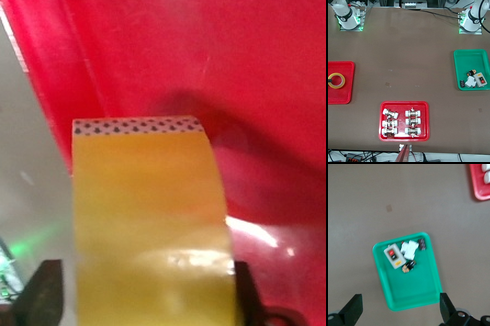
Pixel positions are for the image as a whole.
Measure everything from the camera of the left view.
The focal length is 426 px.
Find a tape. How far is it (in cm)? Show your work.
Pixel: (148, 247)
Edges: (77, 256), (231, 250)
Apparent span = sqrt((231 - 77)^2 + (256 - 250)^2) = 154 px
True span ≈ 4.8 cm
Distance = focal length * true span / apparent span = 426 * 4.8 / 154 = 13.3 cm
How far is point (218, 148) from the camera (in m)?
0.196
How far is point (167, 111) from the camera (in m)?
0.214
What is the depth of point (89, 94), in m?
0.262
